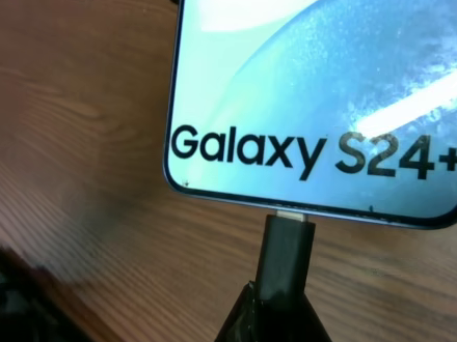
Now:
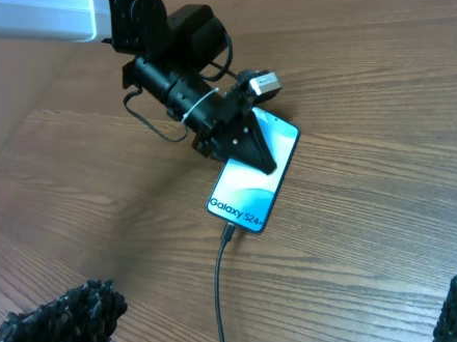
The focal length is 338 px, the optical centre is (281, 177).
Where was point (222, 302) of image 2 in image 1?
hidden
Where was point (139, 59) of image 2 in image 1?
moved
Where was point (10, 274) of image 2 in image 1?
out of view
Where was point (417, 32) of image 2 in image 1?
out of view
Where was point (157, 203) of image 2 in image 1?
[159, 128]
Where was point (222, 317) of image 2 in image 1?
hidden
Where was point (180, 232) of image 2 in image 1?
hidden
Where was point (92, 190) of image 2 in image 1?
[74, 93]
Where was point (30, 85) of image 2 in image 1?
out of view
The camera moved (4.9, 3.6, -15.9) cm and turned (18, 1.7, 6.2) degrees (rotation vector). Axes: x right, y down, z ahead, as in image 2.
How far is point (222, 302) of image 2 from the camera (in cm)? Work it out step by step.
Match in image 1: hidden, so can't triangulate
Depth: about 39.8 cm
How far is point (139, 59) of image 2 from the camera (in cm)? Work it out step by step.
Match in image 1: it moved, so can't triangulate
Depth: about 37.7 cm
